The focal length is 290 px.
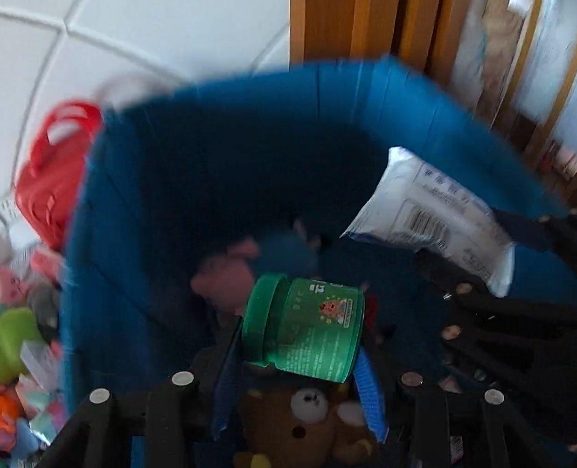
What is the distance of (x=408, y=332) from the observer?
0.395 m

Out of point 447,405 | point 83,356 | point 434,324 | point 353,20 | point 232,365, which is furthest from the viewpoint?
point 353,20

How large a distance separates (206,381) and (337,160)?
1.428 ft

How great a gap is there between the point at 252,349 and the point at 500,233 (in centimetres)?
17.3

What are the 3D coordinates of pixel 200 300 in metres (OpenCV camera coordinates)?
(-0.132, 0.099, 0.411)

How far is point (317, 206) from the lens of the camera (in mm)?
522

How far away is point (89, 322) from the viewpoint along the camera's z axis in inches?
5.97

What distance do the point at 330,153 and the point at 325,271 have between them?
7.70 inches

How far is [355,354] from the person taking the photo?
0.096m

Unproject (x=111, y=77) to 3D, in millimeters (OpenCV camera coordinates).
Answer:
(-345, -313, 422)

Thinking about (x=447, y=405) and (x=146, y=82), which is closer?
(x=447, y=405)

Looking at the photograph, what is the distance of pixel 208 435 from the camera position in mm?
62

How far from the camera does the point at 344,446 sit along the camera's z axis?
0.863ft

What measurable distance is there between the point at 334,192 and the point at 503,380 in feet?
1.475

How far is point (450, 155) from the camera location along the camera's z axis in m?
0.289

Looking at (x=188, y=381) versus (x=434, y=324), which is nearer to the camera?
(x=188, y=381)

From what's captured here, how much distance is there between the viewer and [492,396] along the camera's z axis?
5.8 cm

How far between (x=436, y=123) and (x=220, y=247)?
378 mm

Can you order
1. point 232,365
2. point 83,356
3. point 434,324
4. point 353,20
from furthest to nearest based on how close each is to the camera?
point 353,20 → point 434,324 → point 83,356 → point 232,365

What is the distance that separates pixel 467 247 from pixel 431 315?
273 mm

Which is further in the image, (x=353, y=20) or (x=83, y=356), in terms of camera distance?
(x=353, y=20)

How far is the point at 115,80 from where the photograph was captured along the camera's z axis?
0.432m

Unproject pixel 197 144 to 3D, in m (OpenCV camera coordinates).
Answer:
(-0.123, -0.122, 0.363)
